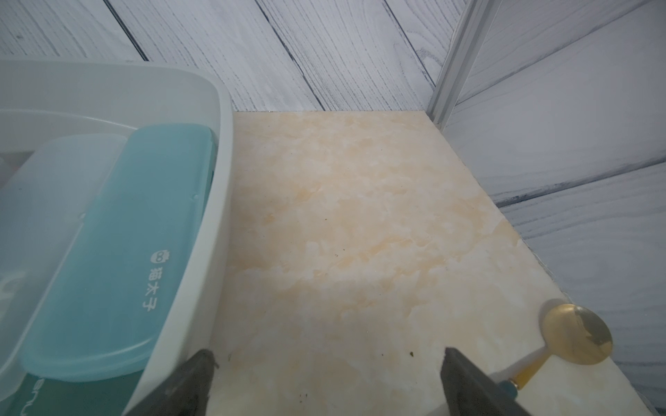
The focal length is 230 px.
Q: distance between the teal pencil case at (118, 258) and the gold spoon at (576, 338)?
Approx. 32.3 cm
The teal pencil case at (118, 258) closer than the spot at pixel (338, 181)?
Yes
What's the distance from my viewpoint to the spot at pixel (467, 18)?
Approx. 33.3 cm
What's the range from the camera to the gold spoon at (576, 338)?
Approx. 17.4 cm
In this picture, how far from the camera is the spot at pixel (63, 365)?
Approx. 11.0 cm
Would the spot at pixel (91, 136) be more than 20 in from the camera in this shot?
No
